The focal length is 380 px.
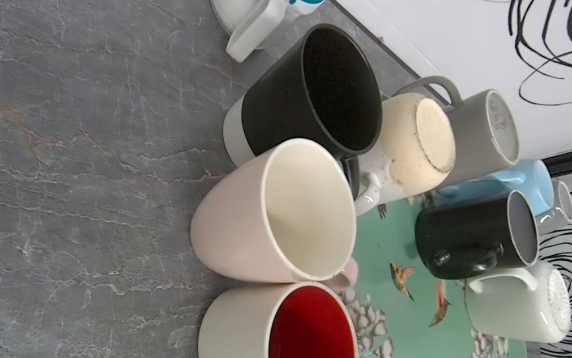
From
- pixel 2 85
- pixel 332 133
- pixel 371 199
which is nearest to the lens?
pixel 2 85

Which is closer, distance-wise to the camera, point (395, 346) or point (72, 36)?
point (72, 36)

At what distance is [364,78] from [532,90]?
1.647 ft

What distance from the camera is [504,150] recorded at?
427 millimetres

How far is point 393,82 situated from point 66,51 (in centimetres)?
43.1

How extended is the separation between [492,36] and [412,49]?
0.099 m

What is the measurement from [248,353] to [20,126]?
0.196 m

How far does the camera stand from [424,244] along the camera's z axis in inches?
19.53

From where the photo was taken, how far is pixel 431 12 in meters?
0.580

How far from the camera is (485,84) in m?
0.694

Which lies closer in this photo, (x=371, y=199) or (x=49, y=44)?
(x=49, y=44)

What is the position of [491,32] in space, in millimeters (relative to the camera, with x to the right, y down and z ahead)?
(269, -181, 610)

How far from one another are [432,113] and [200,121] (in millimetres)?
210

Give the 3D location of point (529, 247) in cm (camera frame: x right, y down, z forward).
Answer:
(25.6, 7.4, 46.8)

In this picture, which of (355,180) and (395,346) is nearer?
(355,180)

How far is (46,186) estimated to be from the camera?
0.718 feet

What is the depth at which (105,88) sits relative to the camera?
0.265 metres

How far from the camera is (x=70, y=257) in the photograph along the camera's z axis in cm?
21.8

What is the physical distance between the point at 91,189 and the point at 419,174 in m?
0.272

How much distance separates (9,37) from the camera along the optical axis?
0.226 meters

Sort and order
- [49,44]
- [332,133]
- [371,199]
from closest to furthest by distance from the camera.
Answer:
[49,44]
[332,133]
[371,199]

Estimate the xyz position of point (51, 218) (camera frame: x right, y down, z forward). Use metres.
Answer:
(-0.148, 0.023, 0.216)

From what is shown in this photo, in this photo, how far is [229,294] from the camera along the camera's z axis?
0.901ft
